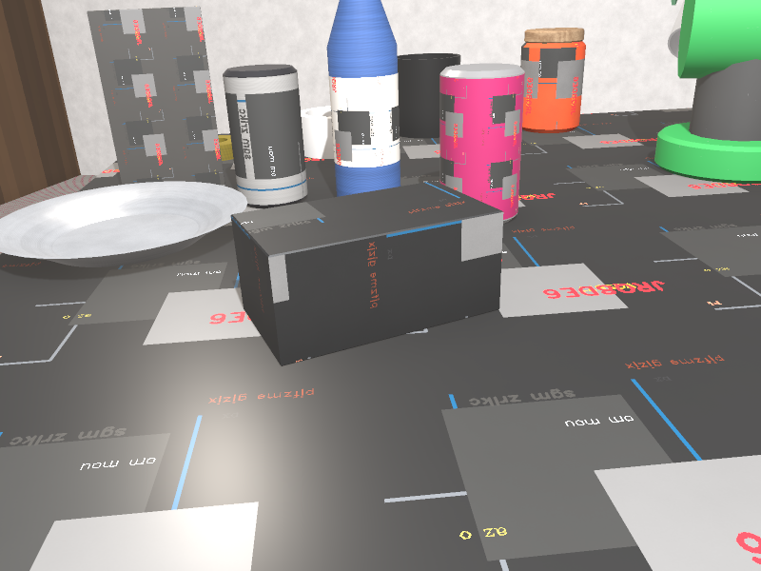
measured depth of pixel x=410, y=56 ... 90.6 cm
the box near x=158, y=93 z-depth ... 60.8 cm
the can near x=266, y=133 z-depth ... 57.1 cm
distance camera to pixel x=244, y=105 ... 56.2 cm
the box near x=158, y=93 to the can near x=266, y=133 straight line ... 12.3 cm
